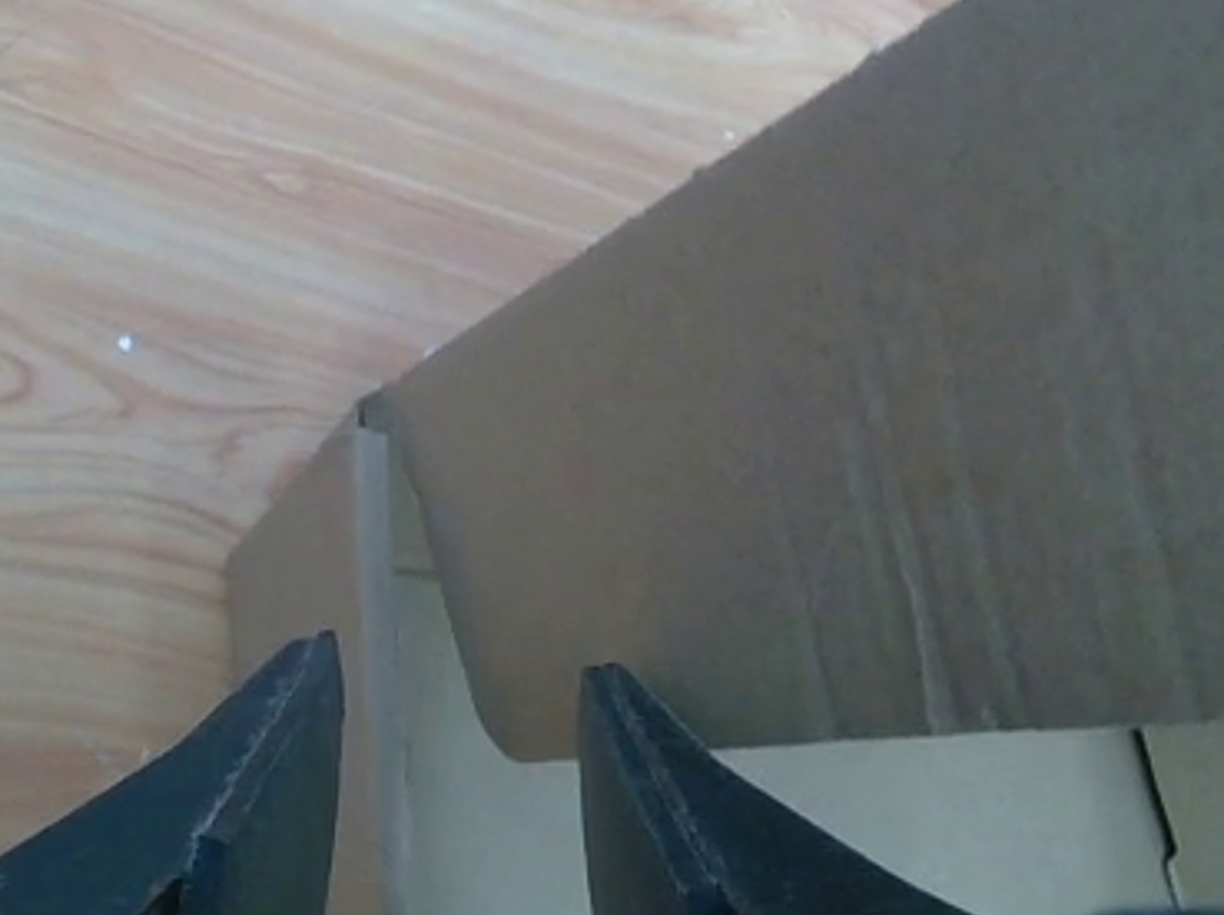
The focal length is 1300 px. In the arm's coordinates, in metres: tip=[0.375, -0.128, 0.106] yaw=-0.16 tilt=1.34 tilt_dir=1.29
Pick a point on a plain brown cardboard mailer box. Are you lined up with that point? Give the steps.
Plain brown cardboard mailer box: pixel (1013, 449)
Spot straight below the gripper: (378, 726)
Error right in the image ~ 0.018 m
Error up in the image ~ 0.004 m
Image right, in the arm's axes = (cos(yaw), sin(yaw)) = (cos(-0.16), sin(-0.16)) = (0.987, -0.159)
Image up, in the arm's axes = (-sin(yaw), cos(yaw)) = (0.159, 0.987)
Move = error right * image right + error up * image up = 0.018 * (0.987, -0.159) + 0.004 * (0.159, 0.987) = (0.018, 0.001) m
New position = tip + move = (0.375, -0.128) + (0.018, 0.001) = (0.393, -0.127) m
Length of the move = sqrt(0.018**2 + 0.001**2) = 0.018 m
Lined up (within 0.02 m)? 0.018 < 0.02, so yes
